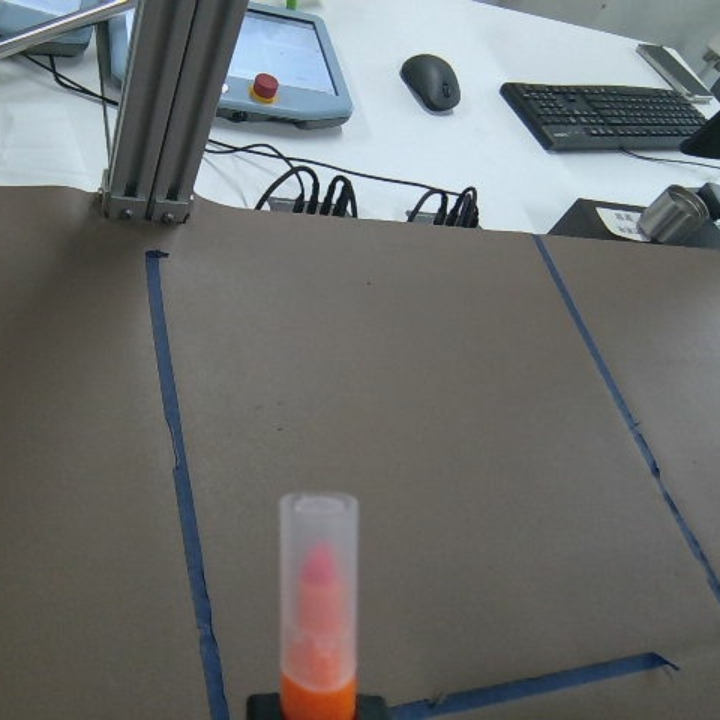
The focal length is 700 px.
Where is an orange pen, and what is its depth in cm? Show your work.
Pixel: (320, 521)
Edge pixels: (281, 606), (356, 606)
Size in the image = 356 − 281 = 75 px
Actual size ≈ 1.6 cm
Distance = focal length × actual size / size in the image = 700 × 1.6 / 75 = 14.9 cm
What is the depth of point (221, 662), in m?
0.385
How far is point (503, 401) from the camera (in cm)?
56.5
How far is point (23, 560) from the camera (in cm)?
38.2
